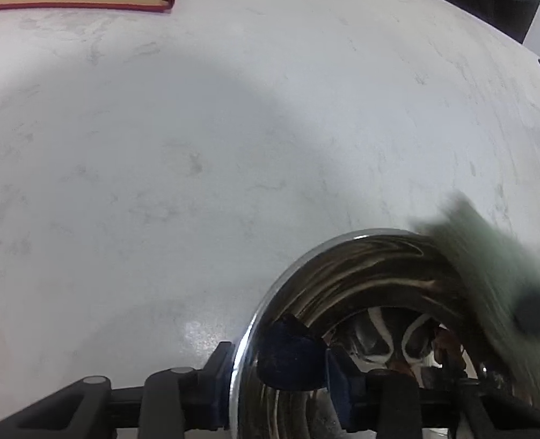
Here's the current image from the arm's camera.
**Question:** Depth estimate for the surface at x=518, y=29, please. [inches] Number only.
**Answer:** 40.8

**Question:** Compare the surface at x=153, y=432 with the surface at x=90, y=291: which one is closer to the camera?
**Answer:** surface at x=153, y=432

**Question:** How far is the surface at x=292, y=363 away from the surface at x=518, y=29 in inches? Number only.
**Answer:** 55.2

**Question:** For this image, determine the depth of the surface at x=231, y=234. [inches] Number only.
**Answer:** 7.7

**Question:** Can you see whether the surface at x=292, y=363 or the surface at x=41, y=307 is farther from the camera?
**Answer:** surface at x=41, y=307

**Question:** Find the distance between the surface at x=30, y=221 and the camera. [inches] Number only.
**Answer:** 6.6

